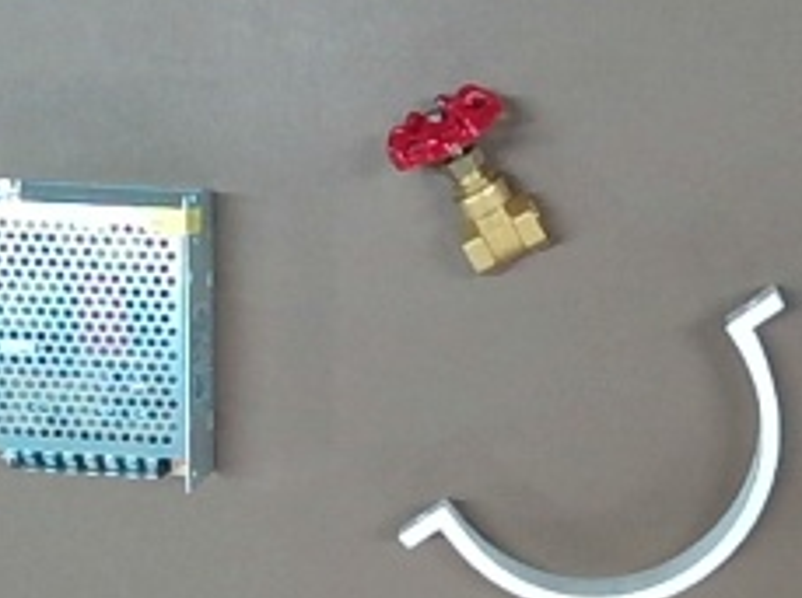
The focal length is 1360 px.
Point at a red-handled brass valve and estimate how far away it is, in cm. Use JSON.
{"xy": [436, 138], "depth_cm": 54.9}
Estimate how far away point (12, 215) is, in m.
0.569
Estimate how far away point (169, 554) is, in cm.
63.7
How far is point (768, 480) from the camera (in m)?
0.590
